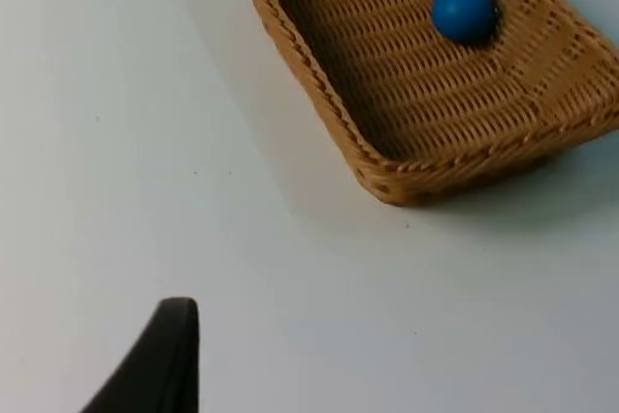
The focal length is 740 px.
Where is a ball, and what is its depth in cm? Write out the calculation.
Pixel: (463, 11)
Opposite edges: (432, 2), (497, 23)
Apparent span = √((497 - 432)² + (23 - 2)²) = 68 px
Real span ≈ 5.1 cm
Depth = focal length × real span / apparent span = 740 × 5.1 / 68 = 55.5 cm
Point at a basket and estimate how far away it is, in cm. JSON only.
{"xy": [286, 40], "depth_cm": 50.3}
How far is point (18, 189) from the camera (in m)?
0.491
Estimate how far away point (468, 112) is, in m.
0.531
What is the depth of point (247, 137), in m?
0.519
